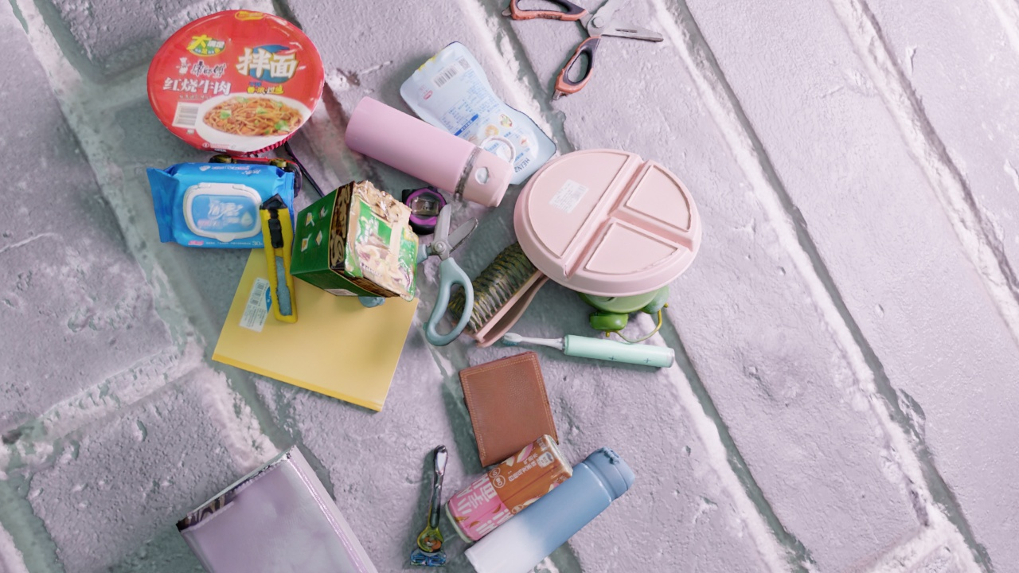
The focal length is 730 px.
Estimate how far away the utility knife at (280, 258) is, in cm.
82.7
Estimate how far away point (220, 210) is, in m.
0.80
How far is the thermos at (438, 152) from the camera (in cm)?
87.7
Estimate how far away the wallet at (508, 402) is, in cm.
89.1
